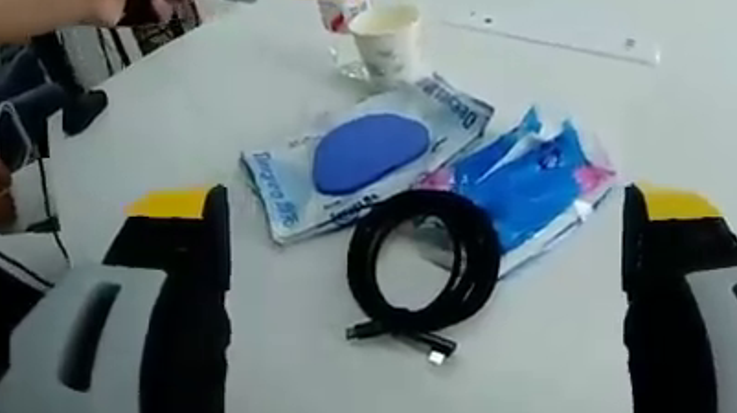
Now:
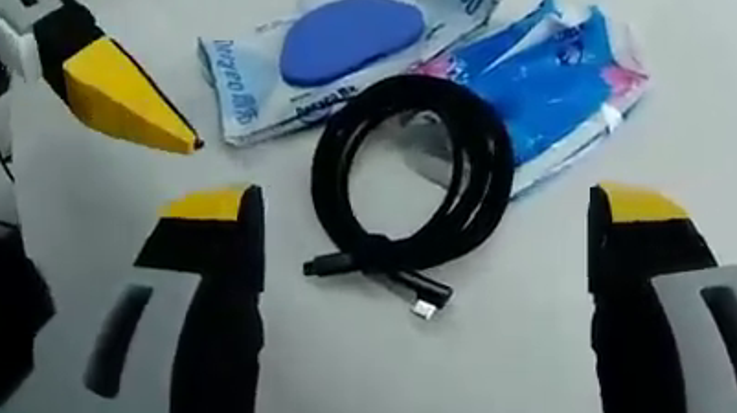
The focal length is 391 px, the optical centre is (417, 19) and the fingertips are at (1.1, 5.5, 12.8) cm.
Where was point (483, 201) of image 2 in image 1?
[476, 281]
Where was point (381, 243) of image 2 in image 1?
[403, 313]
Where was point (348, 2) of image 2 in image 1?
[364, 120]
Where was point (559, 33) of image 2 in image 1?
[538, 147]
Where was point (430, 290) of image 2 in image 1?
[441, 344]
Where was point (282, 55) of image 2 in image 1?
[313, 169]
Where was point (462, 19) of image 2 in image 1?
[460, 133]
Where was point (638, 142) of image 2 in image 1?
[610, 223]
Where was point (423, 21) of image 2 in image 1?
[428, 136]
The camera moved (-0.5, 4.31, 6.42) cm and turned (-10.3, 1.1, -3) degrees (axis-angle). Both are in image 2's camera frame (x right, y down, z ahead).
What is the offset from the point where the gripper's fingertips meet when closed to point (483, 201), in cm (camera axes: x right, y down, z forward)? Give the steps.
Match in image 1: (476, 281)
Lens distortion: too large to triangulate
Depth by eye ≈ 17.3 cm
Right of the camera ≈ 3.2 cm
Down from the camera ≈ 8.8 cm
Offset = (right, down, depth) - fingertips = (3.2, 8.8, 17.3) - (1.1, 5.5, 12.8) = (2.1, 3.3, 4.5) cm
Is that point where the fingertips would close? no
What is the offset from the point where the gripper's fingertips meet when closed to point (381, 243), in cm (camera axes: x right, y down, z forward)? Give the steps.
Match in image 1: (403, 313)
Lens distortion: too large to triangulate
Depth by eye ≈ 16.1 cm
Right of the camera ≈ -1.7 cm
Down from the camera ≈ 10.5 cm
Offset = (right, down, depth) - fingertips = (-1.7, 10.5, 16.1) - (1.1, 5.5, 12.8) = (-2.8, 5.0, 3.3) cm
Is that point where the fingertips would close? no
